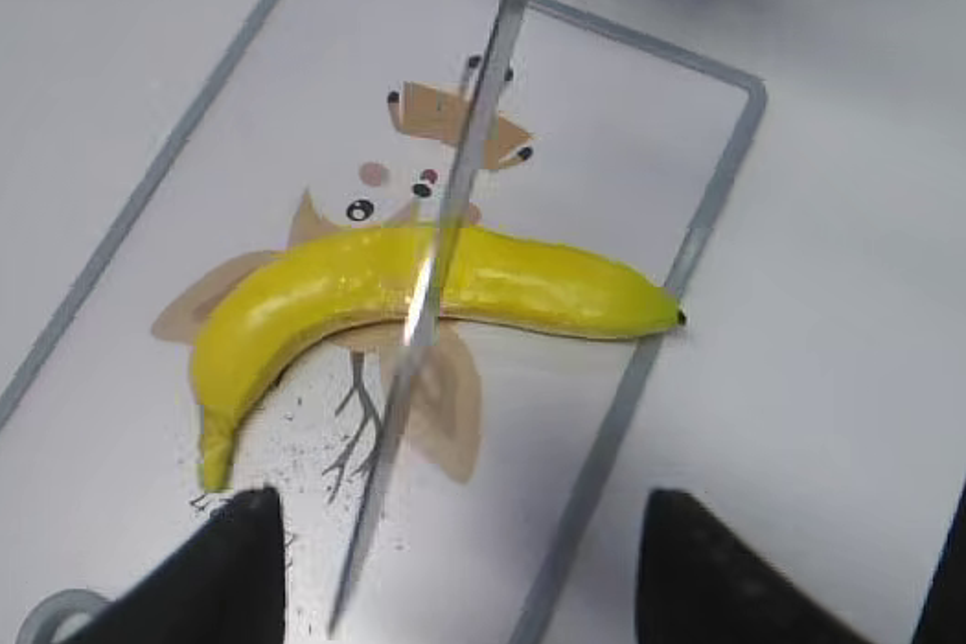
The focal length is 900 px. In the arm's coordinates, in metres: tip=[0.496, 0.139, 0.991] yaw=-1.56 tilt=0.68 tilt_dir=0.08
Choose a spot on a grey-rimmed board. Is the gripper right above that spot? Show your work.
Grey-rimmed board: at (69, 494)
Spot straight below the gripper: (487, 599)
Gap right in the image: about -0.158 m
Gap up in the image: about 0.038 m
Image right, in the arm's axes = (cos(yaw), sin(yaw)) = (cos(-1.56), sin(-1.56)) = (0.011, -1.000)
Image up, in the arm's axes = (-sin(yaw), cos(yaw)) = (1.000, 0.011)
Move = gap right * image right + gap up * image up = -0.158 * (0.011, -1.000) + 0.038 * (1.000, 0.011) = (0.036, 0.158) m
Goal = tip + move = (0.496, 0.139) + (0.036, 0.158) = (0.532, 0.297) m
Distance to move = sqrt(0.036^2 + 0.158^2) = 0.162 m
Lined up (within 0.02 m)? 0.162 >= 0.02, so no
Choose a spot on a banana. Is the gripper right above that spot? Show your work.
Banana: at (335, 282)
Spot straight below the gripper: (487, 599)
Gap right in the image: about -0.054 m
Gap up in the image: about 0.110 m
Image right, in the arm's axes = (cos(yaw), sin(yaw)) = (cos(-1.56), sin(-1.56)) = (0.011, -1.000)
Image up, in the arm's axes = (-sin(yaw), cos(yaw)) = (1.000, 0.011)
Move = gap right * image right + gap up * image up = -0.054 * (0.011, -1.000) + 0.110 * (1.000, 0.011) = (0.109, 0.055) m
Goal = tip + move = (0.496, 0.139) + (0.109, 0.055) = (0.605, 0.194) m
Distance to move = sqrt(0.109^2 + 0.055^2) = 0.122 m
Lined up (within 0.02 m)? 0.122 >= 0.02, so no
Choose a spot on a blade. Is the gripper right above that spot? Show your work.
Blade: at (433, 273)
Spot straight below the gripper: (487, 599)
Gap right in the image: about -0.018 m
Gap up in the image: about 0.113 m
Image right, in the arm's axes = (cos(yaw), sin(yaw)) = (cos(-1.56), sin(-1.56)) = (0.011, -1.000)
Image up, in the arm's axes = (-sin(yaw), cos(yaw)) = (1.000, 0.011)
Move = gap right * image right + gap up * image up = -0.018 * (0.011, -1.000) + 0.113 * (1.000, 0.011) = (0.113, 0.019) m
Goal = tip + move = (0.496, 0.139) + (0.113, 0.019) = (0.609, 0.158) m
Distance to move = sqrt(0.113^2 + 0.019^2) = 0.115 m
Lined up (within 0.02 m)? 0.115 >= 0.02, so no
